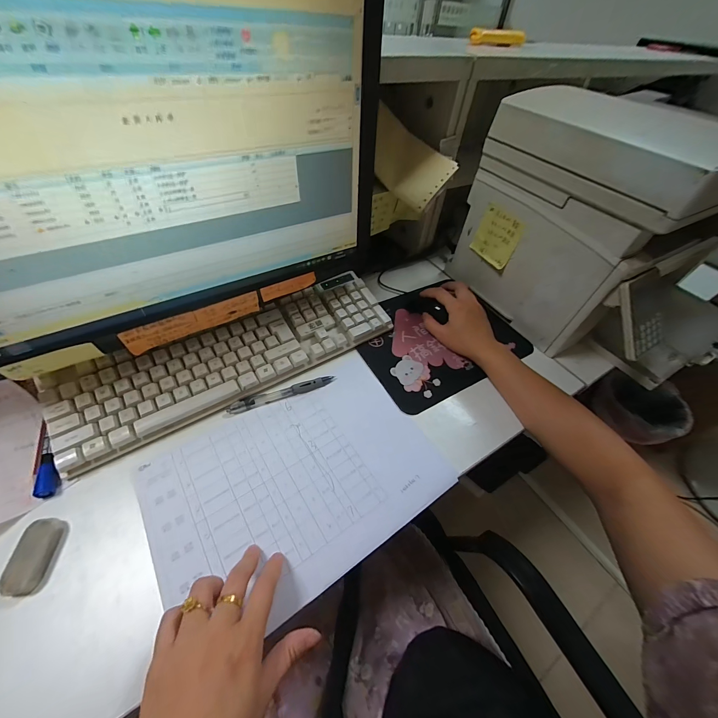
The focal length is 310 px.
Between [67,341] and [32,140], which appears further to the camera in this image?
[67,341]

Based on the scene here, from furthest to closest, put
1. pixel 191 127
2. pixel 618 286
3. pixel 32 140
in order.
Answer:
pixel 618 286, pixel 191 127, pixel 32 140

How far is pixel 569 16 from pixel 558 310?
56.49 inches

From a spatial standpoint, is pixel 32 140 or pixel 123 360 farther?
pixel 123 360

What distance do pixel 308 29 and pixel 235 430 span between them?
394 mm

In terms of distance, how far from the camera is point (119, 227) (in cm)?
27.5

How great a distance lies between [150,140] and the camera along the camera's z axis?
0.826 feet

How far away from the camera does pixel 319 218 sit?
384mm

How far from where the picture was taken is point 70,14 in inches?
7.67

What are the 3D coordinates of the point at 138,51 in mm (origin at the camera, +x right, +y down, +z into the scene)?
(-158, -220, 219)

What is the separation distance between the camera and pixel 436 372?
1.444ft

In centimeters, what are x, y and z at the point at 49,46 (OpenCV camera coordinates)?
(-20.1, -20.2, 19.8)

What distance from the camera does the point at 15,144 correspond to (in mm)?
216

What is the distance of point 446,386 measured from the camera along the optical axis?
1.398 feet

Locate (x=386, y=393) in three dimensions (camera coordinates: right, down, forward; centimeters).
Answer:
(3.7, 4.7, 41.4)

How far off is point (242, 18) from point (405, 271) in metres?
0.437

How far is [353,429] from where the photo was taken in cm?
37.9

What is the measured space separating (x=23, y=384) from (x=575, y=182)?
2.207ft

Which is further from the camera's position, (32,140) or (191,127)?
(191,127)

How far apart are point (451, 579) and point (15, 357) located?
2.095 feet

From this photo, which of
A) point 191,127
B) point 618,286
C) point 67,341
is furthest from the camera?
point 618,286

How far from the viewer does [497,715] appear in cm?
30.0

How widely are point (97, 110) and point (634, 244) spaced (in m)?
0.511
